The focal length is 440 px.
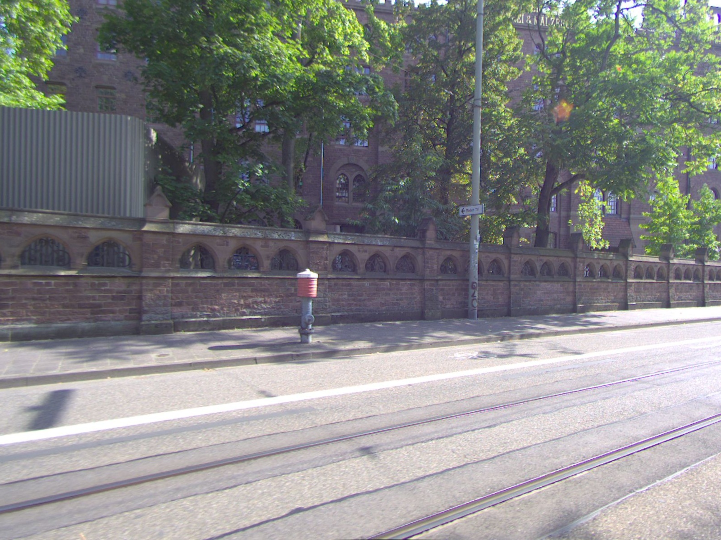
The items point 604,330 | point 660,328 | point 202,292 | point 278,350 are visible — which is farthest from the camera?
point 660,328

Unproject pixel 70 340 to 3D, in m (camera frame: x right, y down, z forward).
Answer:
(-5.01, 1.18, 8.06)

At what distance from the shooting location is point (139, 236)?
894 cm

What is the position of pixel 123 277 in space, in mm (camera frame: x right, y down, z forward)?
(-4552, 148, 8885)

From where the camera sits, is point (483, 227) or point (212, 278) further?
point (483, 227)

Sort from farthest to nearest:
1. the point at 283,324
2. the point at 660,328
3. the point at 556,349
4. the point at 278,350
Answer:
the point at 660,328 > the point at 283,324 > the point at 556,349 > the point at 278,350

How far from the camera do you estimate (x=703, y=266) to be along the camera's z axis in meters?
21.7

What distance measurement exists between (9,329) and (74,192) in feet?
11.1

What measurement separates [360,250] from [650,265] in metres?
14.8

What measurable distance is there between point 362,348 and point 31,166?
806 cm

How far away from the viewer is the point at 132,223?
8983 mm

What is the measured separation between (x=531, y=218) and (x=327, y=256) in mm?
10171

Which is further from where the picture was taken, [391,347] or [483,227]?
[483,227]

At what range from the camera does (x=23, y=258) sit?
1000 centimetres

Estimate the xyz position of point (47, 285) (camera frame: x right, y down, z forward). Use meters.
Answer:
(-5.58, 0.26, 8.36)

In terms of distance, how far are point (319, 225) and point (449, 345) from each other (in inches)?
167

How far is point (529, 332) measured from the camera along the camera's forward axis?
11.1m

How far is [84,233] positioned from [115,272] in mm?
840

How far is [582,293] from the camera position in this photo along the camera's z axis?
16449 mm

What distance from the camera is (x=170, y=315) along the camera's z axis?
9.30 metres

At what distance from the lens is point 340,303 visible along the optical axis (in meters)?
11.3

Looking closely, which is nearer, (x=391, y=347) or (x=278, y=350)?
(x=278, y=350)

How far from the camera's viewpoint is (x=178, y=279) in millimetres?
9399
